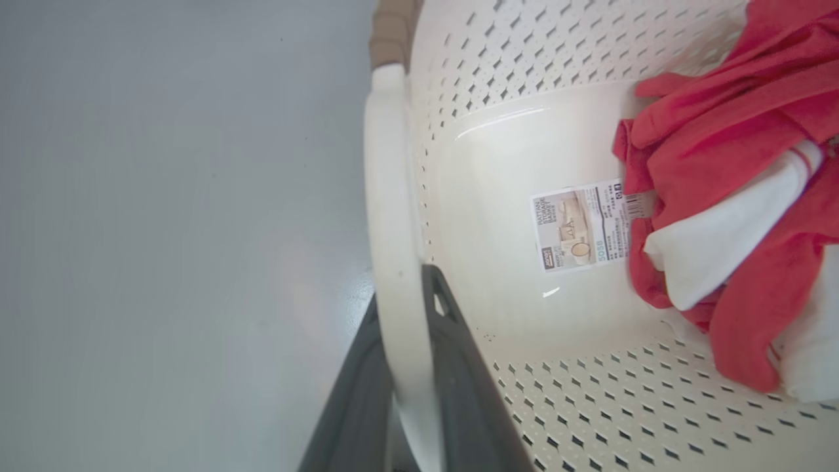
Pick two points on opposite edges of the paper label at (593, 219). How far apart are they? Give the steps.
Physical size: about 5.8 cm
Endpoints: (587, 185), (601, 264)
Apparent size = sqrt((601 - 587)^2 + (264 - 185)^2) = 80 px
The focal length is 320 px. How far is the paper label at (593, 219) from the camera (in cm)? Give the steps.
Depth = focal length * physical size / apparent size = 320 * 5.8 / 80 = 23.2 cm
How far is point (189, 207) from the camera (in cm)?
20.1
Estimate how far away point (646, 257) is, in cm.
21.2
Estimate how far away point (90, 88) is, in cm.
19.0
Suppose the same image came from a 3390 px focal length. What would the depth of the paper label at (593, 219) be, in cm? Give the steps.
Depth = focal length * physical size / apparent size = 3390 * 5.8 / 80 = 245.8 cm
